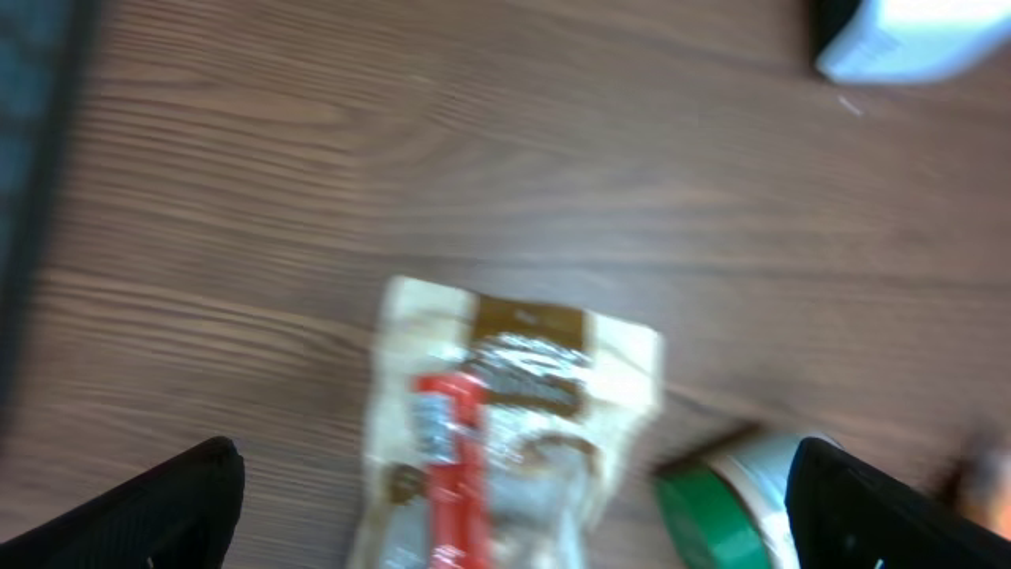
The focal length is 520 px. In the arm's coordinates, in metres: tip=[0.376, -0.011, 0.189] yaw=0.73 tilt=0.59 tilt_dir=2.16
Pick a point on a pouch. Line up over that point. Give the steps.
Pouch: at (506, 427)
Going straight down, the gripper lands at: (473, 394)
Offset right in the picture ≈ 0.017 m
Offset up in the picture ≈ -0.017 m
Picture right, in the arm's axes = (cos(yaw), sin(yaw)) = (cos(0.73), sin(0.73)) = (0.745, 0.667)
Picture up, in the arm's axes = (-sin(yaw), cos(yaw)) = (-0.667, 0.745)
Move = offset right · picture right + offset up · picture up = 0.017 · (0.745, 0.667) + (-0.017) · (-0.667, 0.745) = (0.024, -0.001) m
Target = tip + move = (0.376, -0.011) + (0.024, -0.001) = (0.400, -0.012) m
Distance to move = √(0.024² + (-0.001)²) = 0.024 m
Lined up before moving (within 0.02 m)? 0.024 ≥ 0.02, so no
